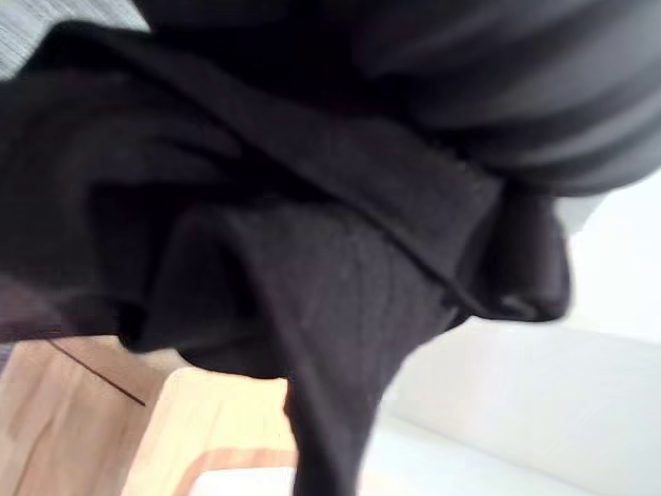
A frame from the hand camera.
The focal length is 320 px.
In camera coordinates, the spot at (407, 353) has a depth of 0.07 m.
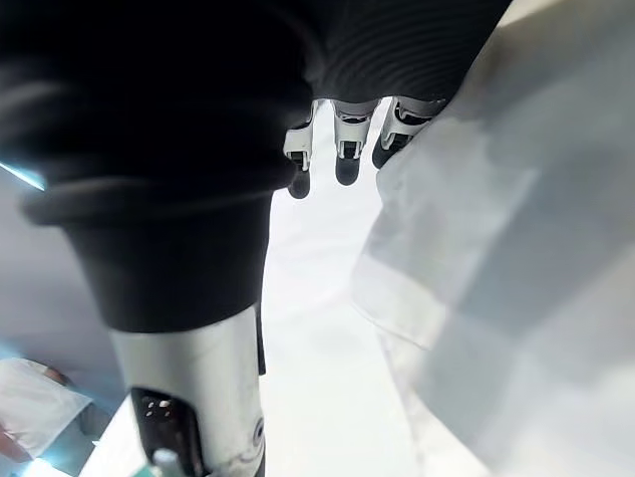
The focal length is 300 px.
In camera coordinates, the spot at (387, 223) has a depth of 0.14 m.
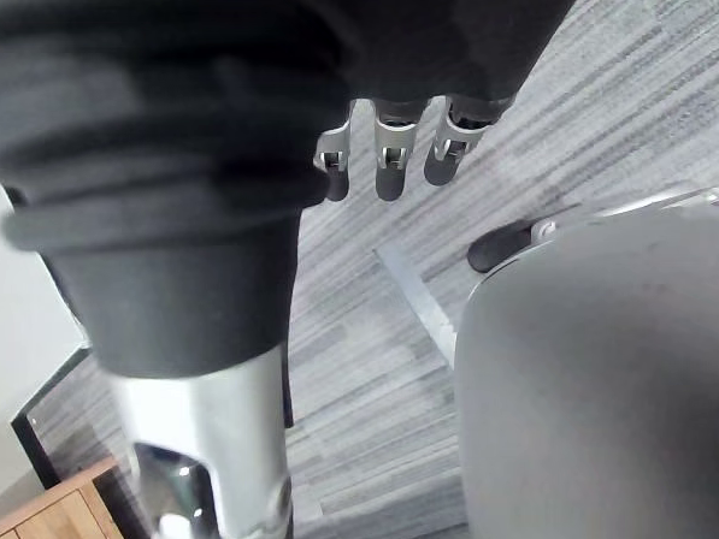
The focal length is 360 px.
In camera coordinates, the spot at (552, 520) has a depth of 0.13 m.
